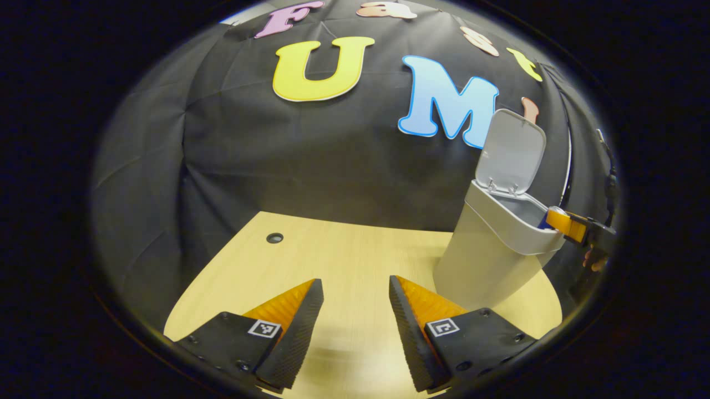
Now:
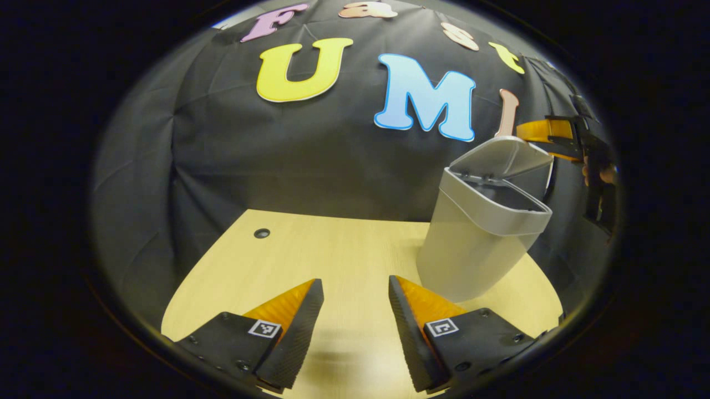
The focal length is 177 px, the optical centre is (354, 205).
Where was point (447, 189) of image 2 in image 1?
[471, 200]
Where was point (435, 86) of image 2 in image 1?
[459, 92]
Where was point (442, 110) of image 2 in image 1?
[467, 117]
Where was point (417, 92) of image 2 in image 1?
[442, 97]
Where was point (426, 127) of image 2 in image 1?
[450, 135]
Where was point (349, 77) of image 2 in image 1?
[371, 78]
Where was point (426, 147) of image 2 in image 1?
[450, 156]
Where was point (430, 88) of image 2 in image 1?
[455, 94]
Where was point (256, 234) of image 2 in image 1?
[269, 238]
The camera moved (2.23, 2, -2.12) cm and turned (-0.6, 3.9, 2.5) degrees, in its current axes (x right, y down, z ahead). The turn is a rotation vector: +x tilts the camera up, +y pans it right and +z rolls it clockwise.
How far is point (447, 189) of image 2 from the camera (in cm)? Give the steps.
Same point in image 1: (471, 200)
Lens distortion: too large to triangulate
Depth ≈ 32.1 cm
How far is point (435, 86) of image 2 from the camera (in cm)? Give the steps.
Same point in image 1: (459, 92)
Lens distortion: too large to triangulate
Depth ≈ 41.7 cm
